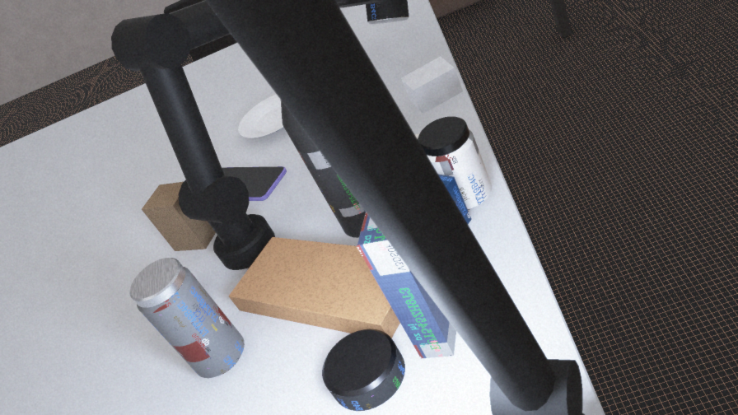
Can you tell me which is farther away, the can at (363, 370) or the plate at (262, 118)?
the plate
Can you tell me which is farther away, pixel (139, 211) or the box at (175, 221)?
pixel (139, 211)
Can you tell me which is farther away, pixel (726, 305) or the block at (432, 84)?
pixel (726, 305)
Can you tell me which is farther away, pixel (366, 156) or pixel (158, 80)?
pixel (158, 80)
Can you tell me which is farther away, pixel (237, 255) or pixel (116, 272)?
pixel (116, 272)
